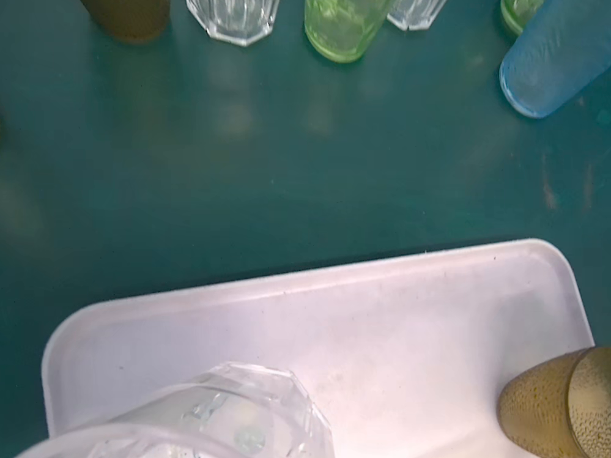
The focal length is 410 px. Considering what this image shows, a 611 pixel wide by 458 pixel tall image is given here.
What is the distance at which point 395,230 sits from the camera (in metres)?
0.318

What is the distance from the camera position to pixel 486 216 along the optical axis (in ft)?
1.120

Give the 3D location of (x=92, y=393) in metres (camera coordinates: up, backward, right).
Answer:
(-0.088, -0.233, -0.121)

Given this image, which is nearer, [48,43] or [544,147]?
[48,43]

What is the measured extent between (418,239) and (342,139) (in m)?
0.093

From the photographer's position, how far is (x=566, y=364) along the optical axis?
23.1cm

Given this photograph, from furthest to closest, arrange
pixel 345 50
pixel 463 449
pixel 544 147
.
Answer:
pixel 544 147
pixel 345 50
pixel 463 449

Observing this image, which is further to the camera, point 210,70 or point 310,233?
point 210,70

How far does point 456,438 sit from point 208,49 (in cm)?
32.0

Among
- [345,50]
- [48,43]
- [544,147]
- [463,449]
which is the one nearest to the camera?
[463,449]

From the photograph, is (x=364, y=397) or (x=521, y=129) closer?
(x=364, y=397)

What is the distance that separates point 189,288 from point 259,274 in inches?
1.81

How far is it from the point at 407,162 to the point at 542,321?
0.164 metres

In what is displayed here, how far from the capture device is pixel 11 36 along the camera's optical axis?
309 mm

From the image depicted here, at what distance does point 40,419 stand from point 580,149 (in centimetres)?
47.4

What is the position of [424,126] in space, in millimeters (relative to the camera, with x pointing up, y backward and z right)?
(76, -361, 101)

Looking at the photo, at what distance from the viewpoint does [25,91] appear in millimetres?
297

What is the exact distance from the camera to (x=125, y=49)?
324 mm

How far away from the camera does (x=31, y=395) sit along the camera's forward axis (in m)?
0.230

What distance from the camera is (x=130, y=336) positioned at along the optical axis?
249mm

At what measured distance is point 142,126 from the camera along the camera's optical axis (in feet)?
1.002

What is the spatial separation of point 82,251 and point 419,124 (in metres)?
0.267

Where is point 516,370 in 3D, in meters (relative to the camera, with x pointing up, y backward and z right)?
(-0.102, -0.294, 0.165)
